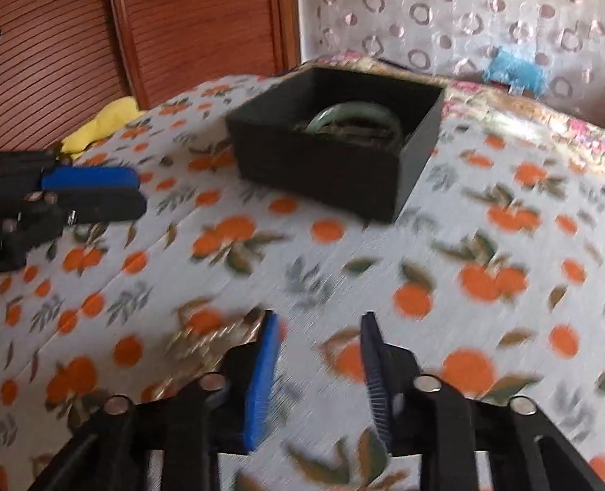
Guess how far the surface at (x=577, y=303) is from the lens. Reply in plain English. Roughly 140 mm from the viewpoint.
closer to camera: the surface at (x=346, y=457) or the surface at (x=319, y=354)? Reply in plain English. The surface at (x=346, y=457), it seems.
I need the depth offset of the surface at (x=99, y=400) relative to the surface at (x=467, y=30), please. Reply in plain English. Roughly -1296 mm.
